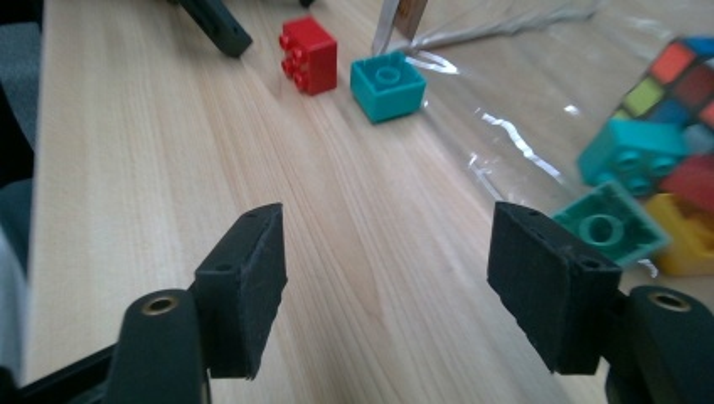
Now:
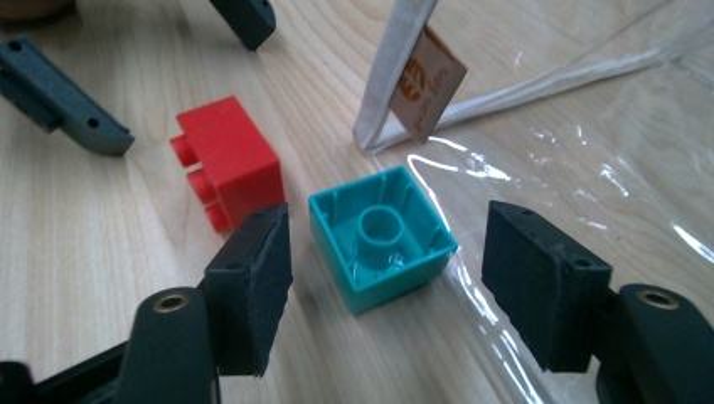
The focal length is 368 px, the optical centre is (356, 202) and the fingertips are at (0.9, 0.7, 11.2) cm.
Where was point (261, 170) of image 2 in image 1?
[328, 45]
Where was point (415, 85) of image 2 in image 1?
[406, 6]
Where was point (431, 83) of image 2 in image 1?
[413, 3]
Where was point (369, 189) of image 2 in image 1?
[382, 60]
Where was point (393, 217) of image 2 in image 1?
[395, 71]
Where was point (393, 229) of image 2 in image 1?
[395, 75]
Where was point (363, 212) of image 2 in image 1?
[379, 67]
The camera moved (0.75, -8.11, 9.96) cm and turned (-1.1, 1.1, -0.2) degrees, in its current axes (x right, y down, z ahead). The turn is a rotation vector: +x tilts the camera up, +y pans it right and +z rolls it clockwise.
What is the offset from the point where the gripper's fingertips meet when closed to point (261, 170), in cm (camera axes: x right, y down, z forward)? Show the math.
In image 1: (328, 45)
Lens distortion: small
Without the rotation = (328, 45) rotated by (1.1, -1.1, 0.2) degrees = (321, 36)
Parallax in y = 36 - 170 = -134 px
Pixels from centre = 36 - 202 = -166 px
Depth = (focal length * move down - pixels from centre * move ahead) / parallax = (368 * (-8.11) - (-166) * 9.96) / (-134) = (-2984.48 - (-1653.36)) / (-134) = -1331.12 / (-134) = 9.9 cm
Right of the camera = (x - centre x) * depth / focal length = (261 - 356) * 9.9 / 368 = -2.6 cm
Down from the camera = (y - centre y) * depth / focal length = (170 - 202) * 9.9 / 368 = -0.9 cm
From the fingertips = (right, down, depth) - fingertips = (-2.6, -0.9, 9.9) - (0.9, 0.7, 11.2) = (-3.5, -1.6, -1.3) cm
Between the fingers? no
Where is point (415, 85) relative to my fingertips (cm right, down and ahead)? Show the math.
In image 1: (406, 6)
Lens distortion: small
Without the rotation = (406, 6) rotated by (1.1, -1.1, 0.2) degrees = (400, -3)
Parallax in y = -3 - 85 = -88 px
Pixels from centre = -3 - 202 = -205 px
Depth = (focal length * move down - pixels from centre * move ahead) / parallax = (368 * (-8.11) - (-205) * 9.96) / (-88) = (-2984.48 - (-2041.8)) / (-88) = -942.68 / (-88) = 10.7 cm
Right of the camera = (x - centre x) * depth / focal length = (415 - 356) * 10.7 / 368 = 1.7 cm
Down from the camera = (y - centre y) * depth / focal length = (85 - 202) * 10.7 / 368 = -3.4 cm
From the fingertips = (right, down, depth) - fingertips = (1.7, -3.4, 10.7) - (0.9, 0.7, 11.2) = (0.8, -4.1, -0.5) cm
Between the fingers? no
